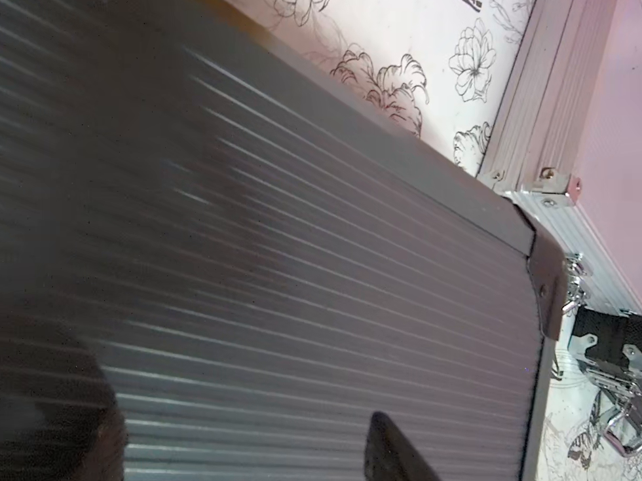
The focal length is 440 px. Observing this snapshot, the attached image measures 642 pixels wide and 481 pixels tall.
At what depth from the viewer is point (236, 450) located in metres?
0.117

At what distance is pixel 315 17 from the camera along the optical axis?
0.799ft

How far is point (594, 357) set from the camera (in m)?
0.484

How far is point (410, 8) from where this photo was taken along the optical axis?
0.297 m

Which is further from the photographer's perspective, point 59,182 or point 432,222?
point 432,222

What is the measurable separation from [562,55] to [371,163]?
309 mm

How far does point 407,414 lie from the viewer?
0.158 meters

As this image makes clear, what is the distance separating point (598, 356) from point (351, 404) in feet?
1.389

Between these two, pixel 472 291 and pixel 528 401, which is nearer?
pixel 472 291

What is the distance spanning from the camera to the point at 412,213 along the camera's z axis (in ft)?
0.515

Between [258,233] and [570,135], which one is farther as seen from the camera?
[570,135]

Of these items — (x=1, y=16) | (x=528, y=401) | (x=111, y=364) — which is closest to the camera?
(x=1, y=16)

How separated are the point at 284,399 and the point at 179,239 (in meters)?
0.053

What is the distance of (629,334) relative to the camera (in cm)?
47.2

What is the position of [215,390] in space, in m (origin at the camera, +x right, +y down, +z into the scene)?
(-0.027, 0.034, 0.111)

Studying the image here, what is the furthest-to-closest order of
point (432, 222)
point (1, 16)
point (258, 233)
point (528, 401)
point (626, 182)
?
point (626, 182), point (528, 401), point (432, 222), point (258, 233), point (1, 16)

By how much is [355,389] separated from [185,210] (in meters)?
0.077

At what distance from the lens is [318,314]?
0.427ft

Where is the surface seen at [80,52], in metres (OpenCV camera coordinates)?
(-0.049, -0.036, 0.080)

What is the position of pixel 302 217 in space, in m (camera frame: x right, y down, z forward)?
(-0.006, -0.006, 0.123)

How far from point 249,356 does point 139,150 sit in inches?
2.24

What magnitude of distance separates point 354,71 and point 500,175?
6.08 inches

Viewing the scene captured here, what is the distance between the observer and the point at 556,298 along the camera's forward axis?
23.5 centimetres
